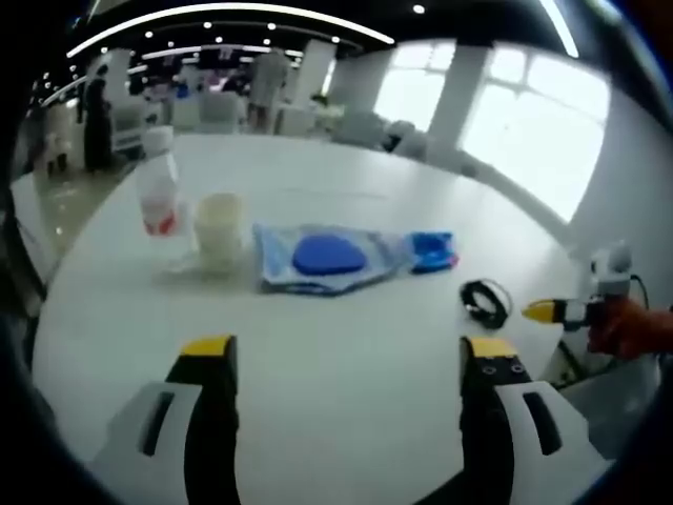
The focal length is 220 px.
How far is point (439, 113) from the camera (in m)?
2.477
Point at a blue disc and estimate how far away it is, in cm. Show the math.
Position in the image: (321, 255)
Edge pixels: (293, 254), (364, 254)
Apparent size = 364 - 293 = 71 px
Real size ≈ 10.7 cm
Depth = focal length × real size / apparent size = 220 × 10.7 / 71 = 33.2 cm
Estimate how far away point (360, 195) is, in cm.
56.8
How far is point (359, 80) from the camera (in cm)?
407.7
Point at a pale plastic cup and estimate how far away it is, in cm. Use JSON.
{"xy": [221, 209], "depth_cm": 23.1}
